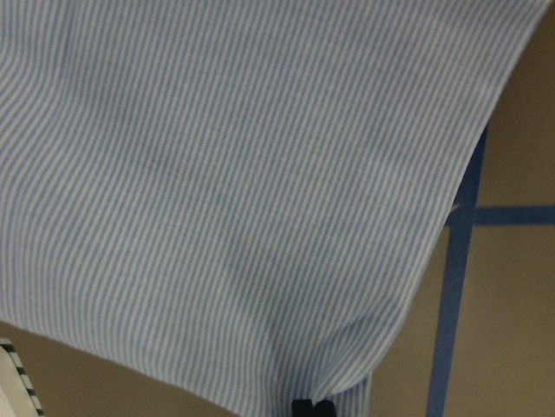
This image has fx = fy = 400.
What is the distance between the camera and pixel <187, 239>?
7.3 inches
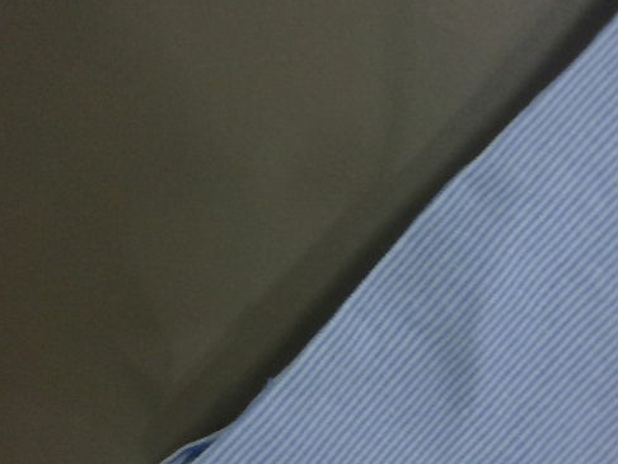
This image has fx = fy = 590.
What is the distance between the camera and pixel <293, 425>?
6.8 inches
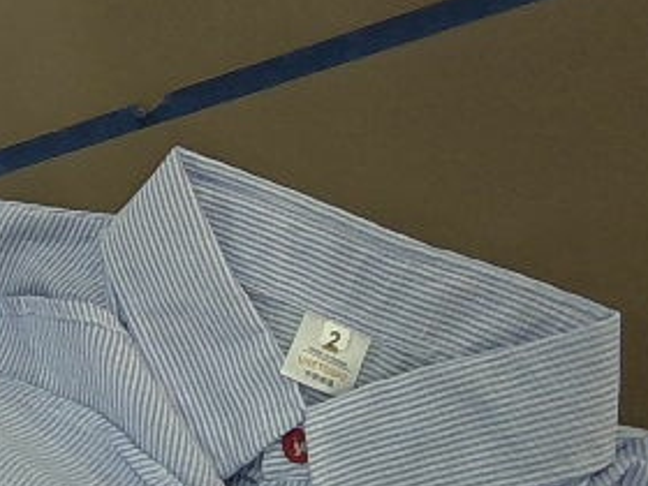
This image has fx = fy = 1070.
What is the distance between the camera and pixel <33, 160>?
16.0 inches
